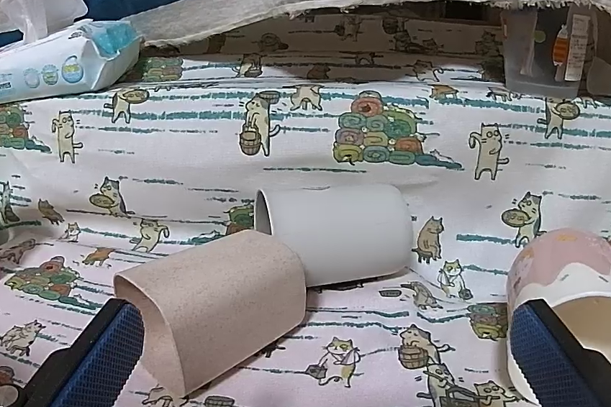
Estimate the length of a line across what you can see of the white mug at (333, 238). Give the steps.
True size ~ 7.2 cm
Endpoints: (331, 186), (336, 282)
Apparent size = sqrt((336 - 331)**2 + (282 - 186)**2) = 96 px
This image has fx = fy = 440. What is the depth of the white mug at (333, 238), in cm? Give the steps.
Distance = focal length * true size / apparent size = 440 * 7.2 / 96 = 33.0 cm
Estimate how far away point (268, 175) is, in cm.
37.0
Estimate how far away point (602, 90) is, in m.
0.383
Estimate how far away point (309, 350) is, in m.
0.268
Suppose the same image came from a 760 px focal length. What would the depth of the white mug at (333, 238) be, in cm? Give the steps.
Distance = focal length * true size / apparent size = 760 * 7.2 / 96 = 57.0 cm
